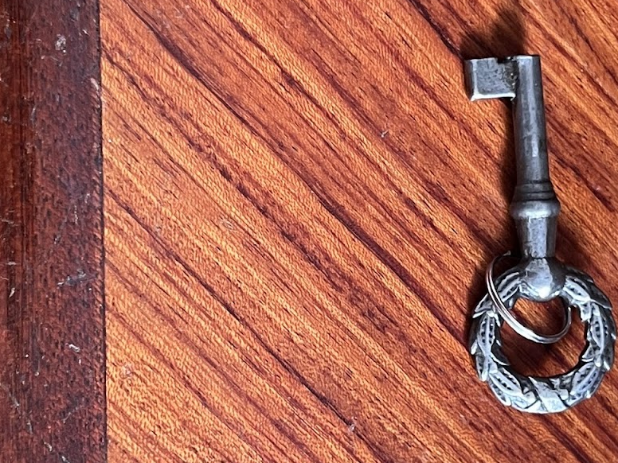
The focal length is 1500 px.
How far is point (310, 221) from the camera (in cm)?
26.2
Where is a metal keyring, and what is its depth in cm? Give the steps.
Pixel: (514, 317)
Edge pixels: (485, 277), (556, 342)
Span in the image = √((556 − 485)² + (342 − 277)²) = 96 px
Physical span ≈ 1.7 cm
Depth = focal length × physical span / span in the image = 1500 × 1.7 / 96 = 26.6 cm
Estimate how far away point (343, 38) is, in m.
0.262
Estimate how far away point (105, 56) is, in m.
0.250
